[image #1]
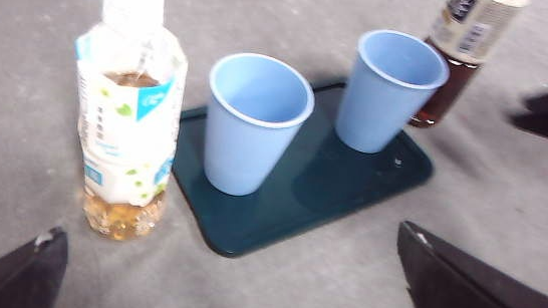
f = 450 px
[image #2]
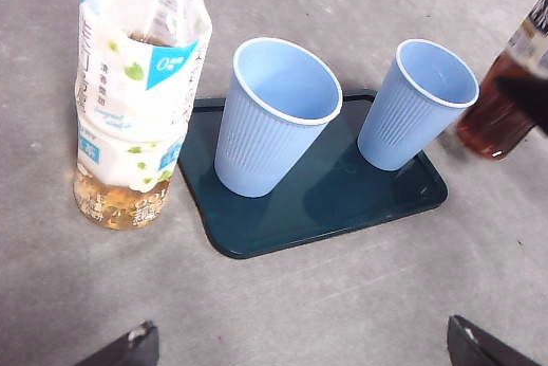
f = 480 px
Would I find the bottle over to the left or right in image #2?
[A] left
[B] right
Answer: A
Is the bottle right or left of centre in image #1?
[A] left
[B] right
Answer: A
